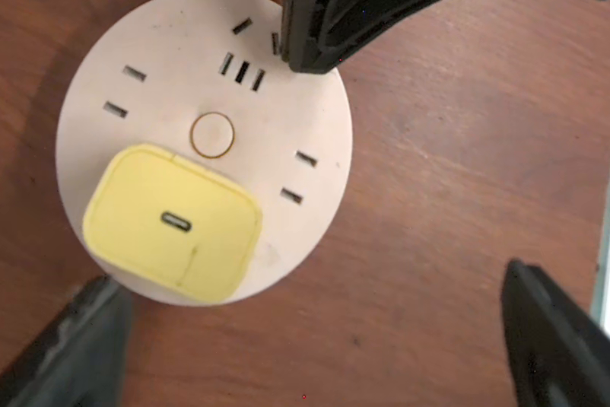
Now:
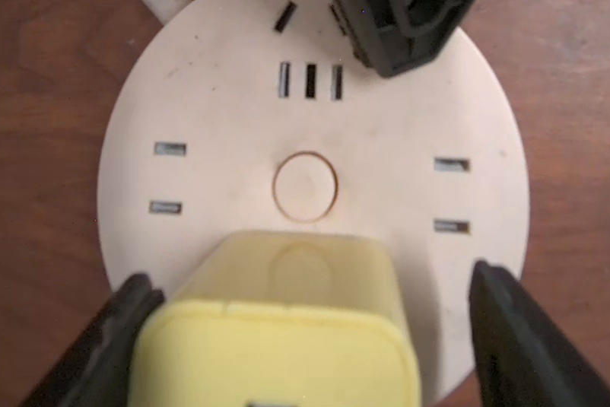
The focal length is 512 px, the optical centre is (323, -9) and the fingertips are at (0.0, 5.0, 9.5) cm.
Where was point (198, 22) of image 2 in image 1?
[186, 3]
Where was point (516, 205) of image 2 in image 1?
[333, 199]
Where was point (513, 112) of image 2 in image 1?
[352, 147]
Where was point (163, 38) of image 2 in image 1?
[159, 2]
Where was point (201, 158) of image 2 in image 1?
[152, 88]
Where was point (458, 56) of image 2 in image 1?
[335, 97]
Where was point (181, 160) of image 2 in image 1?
[138, 84]
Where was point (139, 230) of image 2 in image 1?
[90, 117]
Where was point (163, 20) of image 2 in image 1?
out of view
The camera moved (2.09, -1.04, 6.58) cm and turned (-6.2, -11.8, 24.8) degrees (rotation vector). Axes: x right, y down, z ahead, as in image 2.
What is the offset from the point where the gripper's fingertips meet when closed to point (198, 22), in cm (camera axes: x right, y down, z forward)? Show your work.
Same point in image 1: (186, 3)
Lens distortion: small
Corrected for the turn = (186, 3) rotated by (6.2, 11.8, -24.8) degrees = (297, -18)
Shift in x = 297 - 198 = 99 px
Pixels from centre = 297 - 323 = -26 px
Depth = (focal length × move right - pixels from centre × move ahead) / shift = (512 × 2.09 - (-26) × 6.58) / 99 = (1070.08 - (-171.08)) / 99 = 1241.16 / 99 = 12.5 cm
Right of the camera = (x - centre x) × depth / focal length = (198 - 323) × 12.5 / 512 = -3.1 cm
Down from the camera = (y - centre y) × depth / focal length = (22 - (-9)) × 12.5 / 512 = 0.8 cm
Offset = (right, down, depth) - fingertips = (-3.1, 0.8, 12.5) - (0.0, 5.0, 9.5) = (-3.1, -4.2, 3.0) cm
Is that point where the fingertips would close? no
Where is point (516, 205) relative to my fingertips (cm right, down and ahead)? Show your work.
Same point in image 1: (333, 199)
Lens distortion: small
Corrected for the turn = (333, 199) rotated by (6.2, 11.8, -24.8) degrees = (511, 100)
Shift in y = 100 - 205 = -105 px
Pixels from centre = 100 - (-9) = 109 px
Depth = (focal length × move down - pixels from centre × move ahead) / shift = (512 × (-1.04) - 109 × 6.58) / (-105) = (-532.48 - 717.22) / (-105) = -1249.7 / (-105) = 11.9 cm
Right of the camera ≈ 4.5 cm
Down from the camera ≈ 4.7 cm
Offset = (right, down, depth) - fingertips = (4.5, 4.7, 11.9) - (0.0, 5.0, 9.5) = (4.5, -0.3, 2.4) cm
Is that point where the fingertips would close? no
